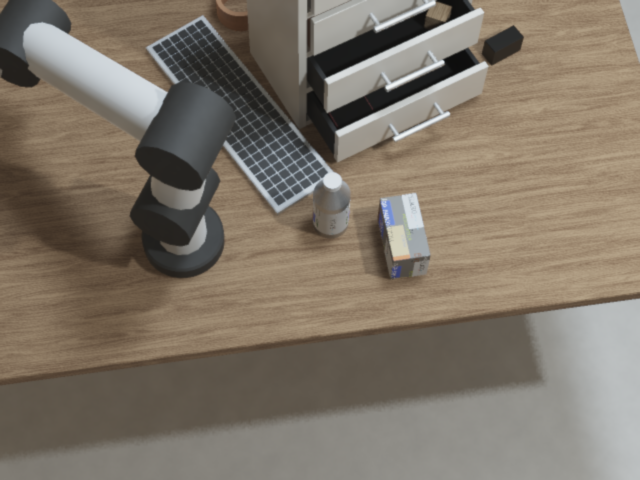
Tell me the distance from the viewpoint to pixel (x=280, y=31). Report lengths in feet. 6.6ft
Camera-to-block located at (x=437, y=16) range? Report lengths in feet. 6.9ft
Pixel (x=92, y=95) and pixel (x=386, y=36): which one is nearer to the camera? pixel (x=92, y=95)
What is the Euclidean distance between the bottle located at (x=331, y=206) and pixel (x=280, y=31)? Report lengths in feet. 1.0ft
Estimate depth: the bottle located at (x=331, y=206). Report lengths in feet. 6.5ft
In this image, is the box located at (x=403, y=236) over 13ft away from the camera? no
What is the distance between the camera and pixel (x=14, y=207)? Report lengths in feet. 6.9ft
